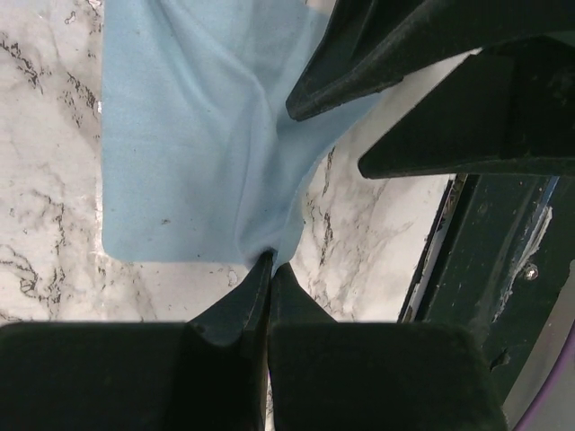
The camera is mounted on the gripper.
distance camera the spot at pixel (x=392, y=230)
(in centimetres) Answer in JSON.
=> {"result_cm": 20.1}
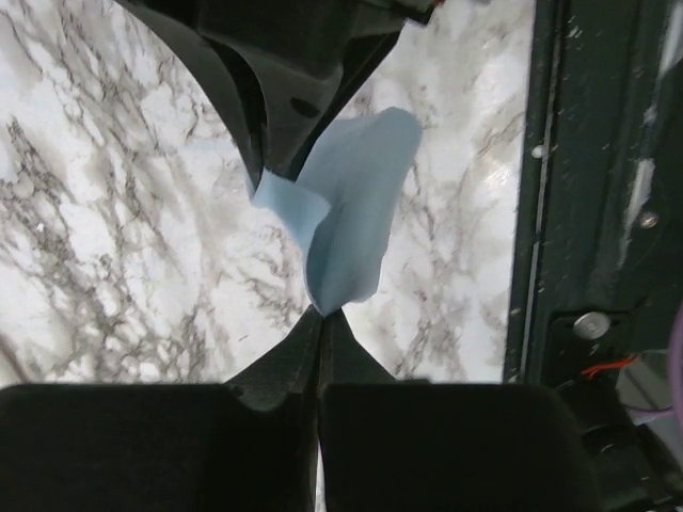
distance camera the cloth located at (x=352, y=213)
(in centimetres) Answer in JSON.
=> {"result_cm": 15.6}
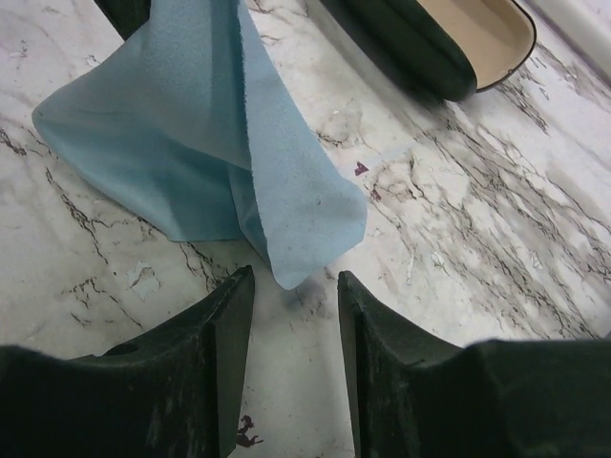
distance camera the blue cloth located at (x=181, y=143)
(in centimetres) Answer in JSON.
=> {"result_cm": 11.5}
